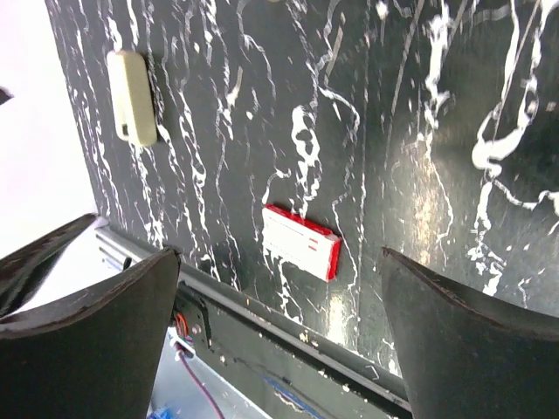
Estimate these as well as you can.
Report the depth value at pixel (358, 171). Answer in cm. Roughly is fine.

24 cm.

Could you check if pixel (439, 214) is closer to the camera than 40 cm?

Yes.

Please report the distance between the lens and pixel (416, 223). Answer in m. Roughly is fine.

0.22 m.

